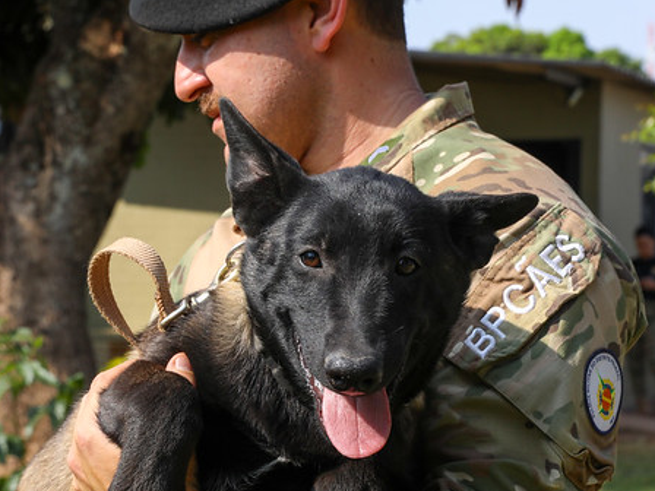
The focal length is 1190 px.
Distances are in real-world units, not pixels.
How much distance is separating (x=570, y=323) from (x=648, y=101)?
1288cm

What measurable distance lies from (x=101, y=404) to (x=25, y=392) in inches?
238

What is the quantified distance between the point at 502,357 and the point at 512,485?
19cm

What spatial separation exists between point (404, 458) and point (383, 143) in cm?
64

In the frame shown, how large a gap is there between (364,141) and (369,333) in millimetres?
716

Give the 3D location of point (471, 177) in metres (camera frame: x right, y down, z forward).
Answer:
(0.25, -0.12, 2.03)

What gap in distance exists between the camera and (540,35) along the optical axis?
123 ft

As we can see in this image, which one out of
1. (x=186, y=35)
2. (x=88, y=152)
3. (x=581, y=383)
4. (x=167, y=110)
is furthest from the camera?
(x=167, y=110)

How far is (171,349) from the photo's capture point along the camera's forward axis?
82.7 inches

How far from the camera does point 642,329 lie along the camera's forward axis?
201 centimetres

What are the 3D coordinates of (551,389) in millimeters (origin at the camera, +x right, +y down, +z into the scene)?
(328, 210, 1728)

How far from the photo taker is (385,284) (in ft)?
5.74

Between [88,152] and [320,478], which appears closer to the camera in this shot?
[320,478]

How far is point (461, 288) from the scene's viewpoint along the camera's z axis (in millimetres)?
1884

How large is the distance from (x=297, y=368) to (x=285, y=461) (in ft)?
0.53

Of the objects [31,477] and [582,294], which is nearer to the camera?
[582,294]

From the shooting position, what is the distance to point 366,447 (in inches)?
64.9

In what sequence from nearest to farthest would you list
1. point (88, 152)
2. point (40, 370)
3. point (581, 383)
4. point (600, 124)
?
point (581, 383) → point (40, 370) → point (88, 152) → point (600, 124)

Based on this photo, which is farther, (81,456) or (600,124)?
(600,124)

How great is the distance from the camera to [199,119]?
13.1 m

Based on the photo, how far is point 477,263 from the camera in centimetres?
187

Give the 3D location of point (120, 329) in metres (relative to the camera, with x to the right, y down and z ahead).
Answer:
(-0.38, 0.16, 2.19)

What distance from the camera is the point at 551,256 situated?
72.1 inches
